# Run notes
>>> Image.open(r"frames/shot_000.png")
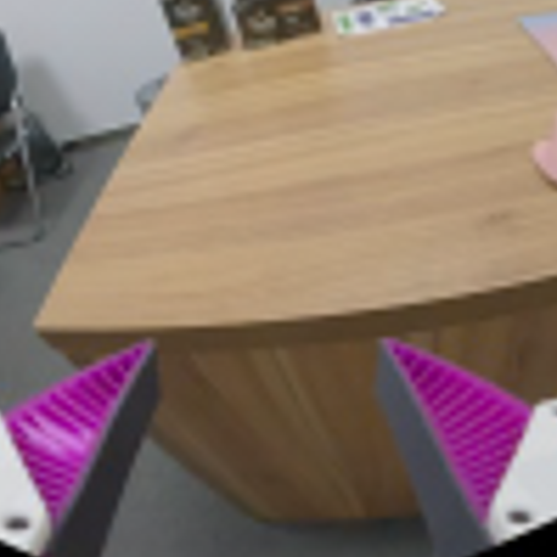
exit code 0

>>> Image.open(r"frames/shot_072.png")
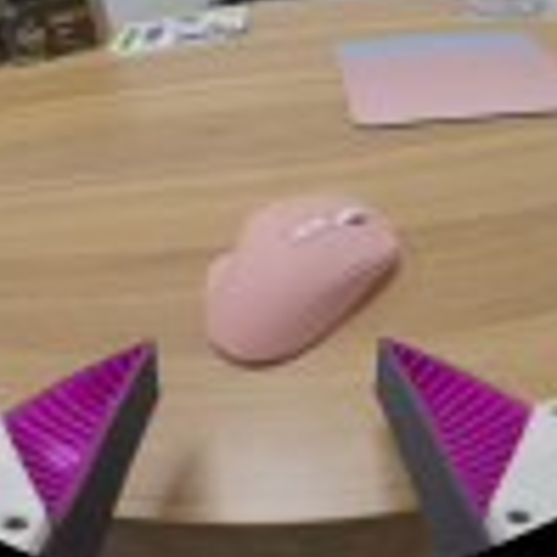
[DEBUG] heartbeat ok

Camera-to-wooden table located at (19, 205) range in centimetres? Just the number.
37.9
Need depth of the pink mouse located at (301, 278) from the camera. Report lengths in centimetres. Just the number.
25.2
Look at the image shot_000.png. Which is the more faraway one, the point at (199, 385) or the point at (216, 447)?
point at (216, 447)
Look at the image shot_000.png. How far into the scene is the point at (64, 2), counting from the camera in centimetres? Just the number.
187.2
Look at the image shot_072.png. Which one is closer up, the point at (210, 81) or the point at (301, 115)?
point at (301, 115)
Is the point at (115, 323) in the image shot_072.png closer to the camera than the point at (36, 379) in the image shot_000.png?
yep
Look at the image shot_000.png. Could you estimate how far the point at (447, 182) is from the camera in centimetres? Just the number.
45.5
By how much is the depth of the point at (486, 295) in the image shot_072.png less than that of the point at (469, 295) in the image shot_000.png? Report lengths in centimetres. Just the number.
9.8
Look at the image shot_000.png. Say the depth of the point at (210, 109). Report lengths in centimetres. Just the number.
70.2
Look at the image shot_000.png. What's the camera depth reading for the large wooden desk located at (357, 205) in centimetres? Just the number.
47.0
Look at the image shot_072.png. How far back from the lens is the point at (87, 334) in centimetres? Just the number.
28.0
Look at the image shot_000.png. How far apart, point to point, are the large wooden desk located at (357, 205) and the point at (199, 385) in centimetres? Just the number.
24.6
